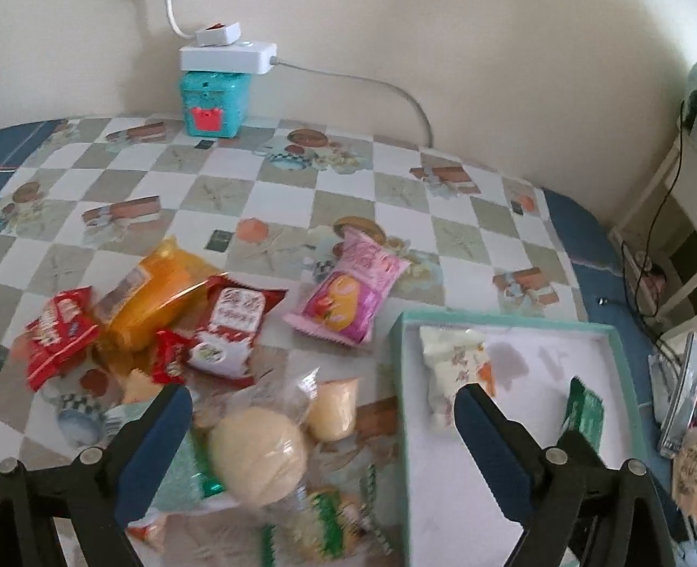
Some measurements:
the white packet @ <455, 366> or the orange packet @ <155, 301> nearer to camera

Closer: the orange packet

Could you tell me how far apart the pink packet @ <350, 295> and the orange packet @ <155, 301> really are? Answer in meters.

0.140 meters

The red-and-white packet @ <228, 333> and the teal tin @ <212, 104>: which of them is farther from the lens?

The teal tin is the farther one.

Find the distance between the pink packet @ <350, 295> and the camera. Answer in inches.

Close to 9.4 inches.

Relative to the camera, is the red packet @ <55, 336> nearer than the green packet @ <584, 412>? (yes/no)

Yes

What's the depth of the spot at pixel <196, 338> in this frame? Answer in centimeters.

It's 20.4 centimeters away.

